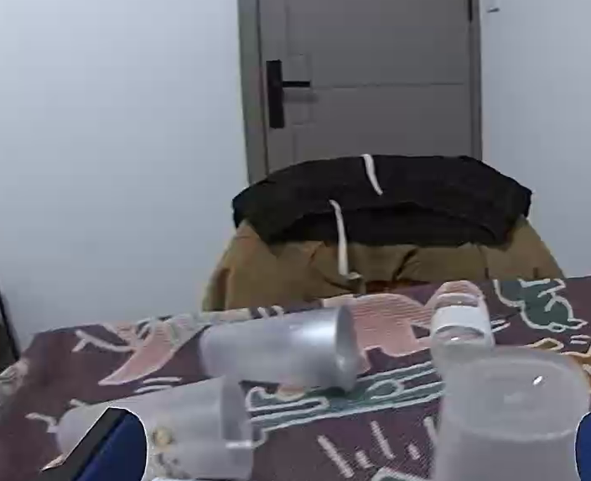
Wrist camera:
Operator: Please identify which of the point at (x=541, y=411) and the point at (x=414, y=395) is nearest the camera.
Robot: the point at (x=541, y=411)
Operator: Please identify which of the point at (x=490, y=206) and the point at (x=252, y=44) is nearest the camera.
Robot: the point at (x=490, y=206)
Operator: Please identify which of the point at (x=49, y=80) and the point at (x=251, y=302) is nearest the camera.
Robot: the point at (x=251, y=302)
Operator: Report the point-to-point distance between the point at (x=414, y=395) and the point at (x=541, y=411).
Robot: 331 millimeters
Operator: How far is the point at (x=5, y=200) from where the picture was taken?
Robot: 1701 millimeters
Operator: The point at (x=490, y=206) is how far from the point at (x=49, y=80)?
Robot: 1546 millimeters
